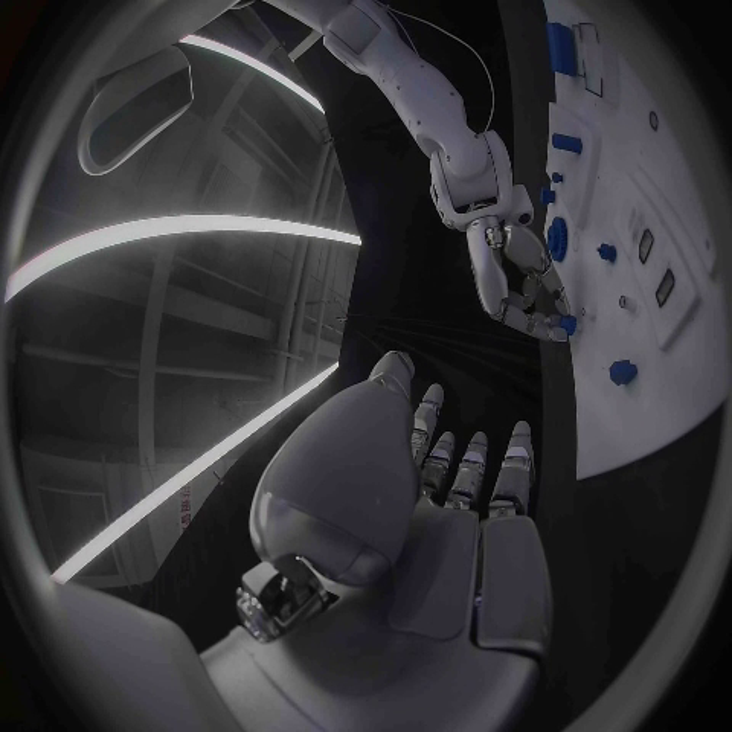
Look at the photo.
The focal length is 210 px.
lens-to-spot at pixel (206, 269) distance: 1.73 m
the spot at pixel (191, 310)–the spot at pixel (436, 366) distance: 2.22 m
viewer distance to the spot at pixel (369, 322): 1.52 m
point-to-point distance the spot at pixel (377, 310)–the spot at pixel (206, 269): 1.91 m
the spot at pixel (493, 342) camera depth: 1.06 m
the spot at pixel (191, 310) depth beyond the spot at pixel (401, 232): 0.22 m
